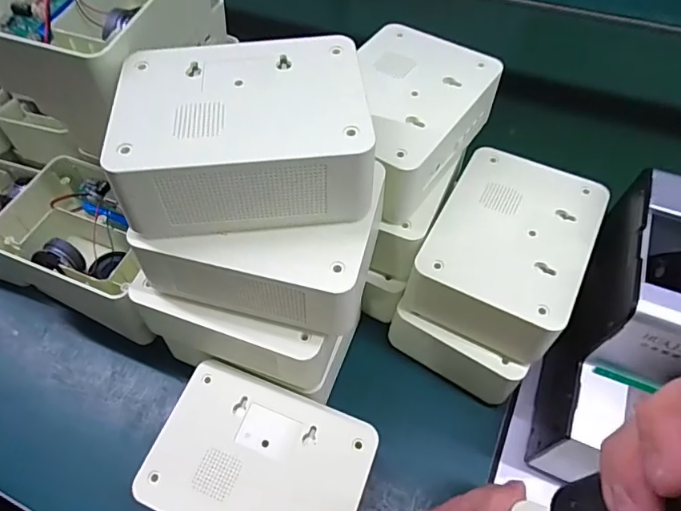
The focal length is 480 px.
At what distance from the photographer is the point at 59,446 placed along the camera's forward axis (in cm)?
36.9

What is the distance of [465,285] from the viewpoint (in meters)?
0.332

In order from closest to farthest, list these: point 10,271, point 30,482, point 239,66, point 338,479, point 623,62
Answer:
point 239,66
point 338,479
point 30,482
point 10,271
point 623,62

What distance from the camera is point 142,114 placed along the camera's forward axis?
0.251 m

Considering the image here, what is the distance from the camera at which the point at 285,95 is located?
0.270 meters

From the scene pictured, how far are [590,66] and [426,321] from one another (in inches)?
22.28

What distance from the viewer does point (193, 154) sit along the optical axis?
0.773 ft

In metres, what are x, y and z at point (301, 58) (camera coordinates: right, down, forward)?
(-0.023, -0.115, 0.281)

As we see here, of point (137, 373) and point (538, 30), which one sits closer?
point (137, 373)

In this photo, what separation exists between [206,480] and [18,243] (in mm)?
238

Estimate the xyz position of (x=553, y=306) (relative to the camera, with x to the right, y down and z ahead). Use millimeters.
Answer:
(135, 33, 323)

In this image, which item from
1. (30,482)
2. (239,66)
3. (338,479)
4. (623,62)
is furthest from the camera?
(623,62)

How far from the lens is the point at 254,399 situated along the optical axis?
1.099 ft

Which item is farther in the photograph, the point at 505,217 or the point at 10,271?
the point at 10,271

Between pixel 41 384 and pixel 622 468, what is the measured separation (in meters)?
0.415

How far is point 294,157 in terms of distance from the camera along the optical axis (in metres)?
0.238

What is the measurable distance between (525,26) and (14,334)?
0.778m

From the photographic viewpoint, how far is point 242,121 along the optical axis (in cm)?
25.3

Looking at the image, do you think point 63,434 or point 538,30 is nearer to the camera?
point 63,434

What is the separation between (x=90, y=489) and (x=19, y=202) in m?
0.238

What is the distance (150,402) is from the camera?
1.258 ft

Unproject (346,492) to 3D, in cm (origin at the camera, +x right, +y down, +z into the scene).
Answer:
(0.4, 14.8, 30.4)

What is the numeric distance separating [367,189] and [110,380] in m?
0.279
